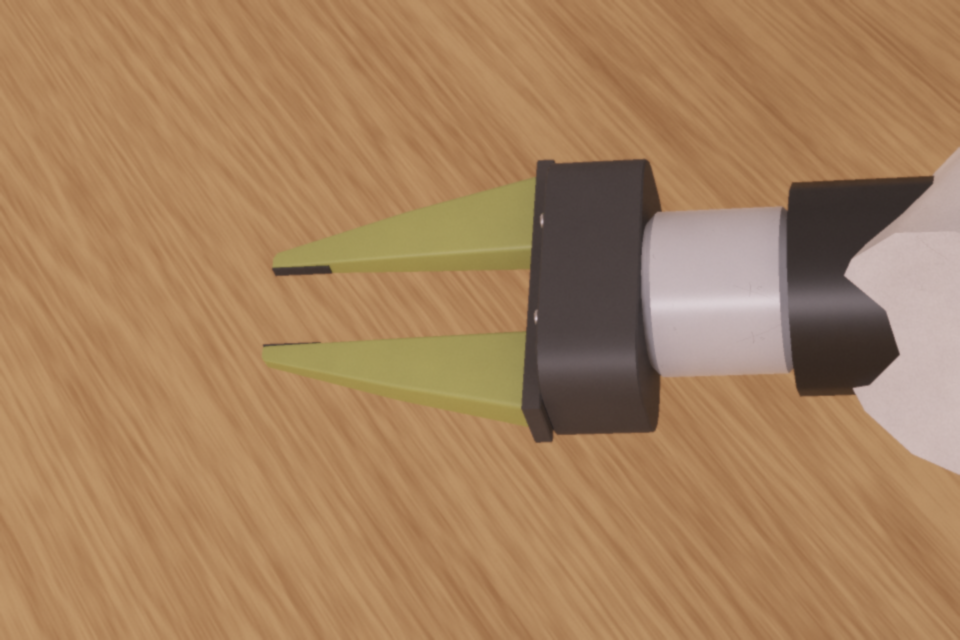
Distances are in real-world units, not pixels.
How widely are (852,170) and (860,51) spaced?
103 millimetres

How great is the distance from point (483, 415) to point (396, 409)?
230 mm

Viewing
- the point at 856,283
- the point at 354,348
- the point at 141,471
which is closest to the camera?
the point at 856,283

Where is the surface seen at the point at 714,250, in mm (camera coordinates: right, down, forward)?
(70, -21, 746)

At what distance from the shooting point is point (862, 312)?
0.727 metres

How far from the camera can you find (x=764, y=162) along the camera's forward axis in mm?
1137

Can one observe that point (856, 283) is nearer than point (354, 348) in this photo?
Yes

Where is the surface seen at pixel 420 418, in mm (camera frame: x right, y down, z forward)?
(-24, 39, 991)

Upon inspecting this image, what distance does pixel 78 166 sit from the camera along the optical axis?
1121 millimetres

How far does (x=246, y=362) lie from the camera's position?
1.016 m

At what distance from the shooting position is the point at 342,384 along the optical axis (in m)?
0.781

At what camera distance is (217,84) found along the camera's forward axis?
1177 millimetres

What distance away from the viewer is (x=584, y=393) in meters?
0.745

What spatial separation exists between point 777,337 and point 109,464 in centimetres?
32.6

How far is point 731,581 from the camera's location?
3.027 ft

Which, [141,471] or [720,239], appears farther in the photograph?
[141,471]

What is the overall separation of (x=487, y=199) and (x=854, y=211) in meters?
0.123

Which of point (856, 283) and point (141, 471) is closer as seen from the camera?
point (856, 283)

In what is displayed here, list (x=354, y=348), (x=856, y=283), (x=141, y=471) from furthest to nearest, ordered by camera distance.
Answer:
(x=141, y=471) > (x=354, y=348) > (x=856, y=283)

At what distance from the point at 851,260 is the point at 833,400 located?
0.947 feet

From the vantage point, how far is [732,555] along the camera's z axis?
933 mm

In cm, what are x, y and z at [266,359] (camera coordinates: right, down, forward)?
(-6.8, 1.2, 78.5)

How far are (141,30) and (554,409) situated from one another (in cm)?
52.4
